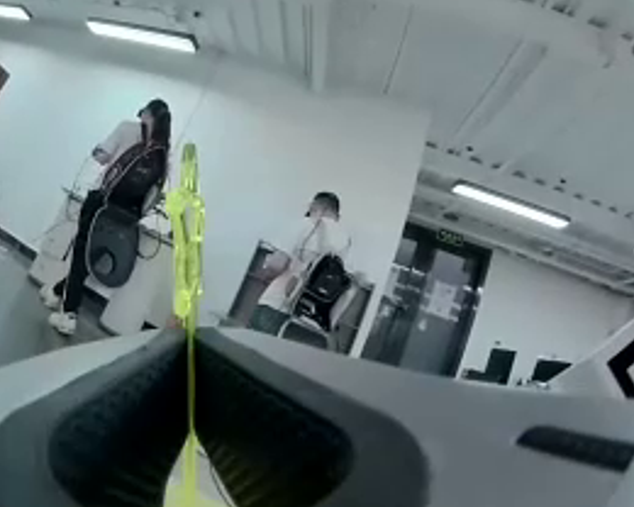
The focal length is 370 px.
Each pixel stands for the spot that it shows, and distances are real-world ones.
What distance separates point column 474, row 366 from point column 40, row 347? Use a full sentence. A string stretched from point column 474, row 366 to point column 40, row 347 would measure 4.96 m.
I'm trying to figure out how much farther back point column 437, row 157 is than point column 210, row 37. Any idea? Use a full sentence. Taking point column 210, row 37 as the reference, point column 437, row 157 is farther away by 0.94 m.
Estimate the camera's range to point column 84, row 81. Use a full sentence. From the look of it, point column 84, row 81 is 2.81 m from the camera.
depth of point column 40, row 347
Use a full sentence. Along the camera's viewing axis, point column 40, row 347 is 1.43 m out.
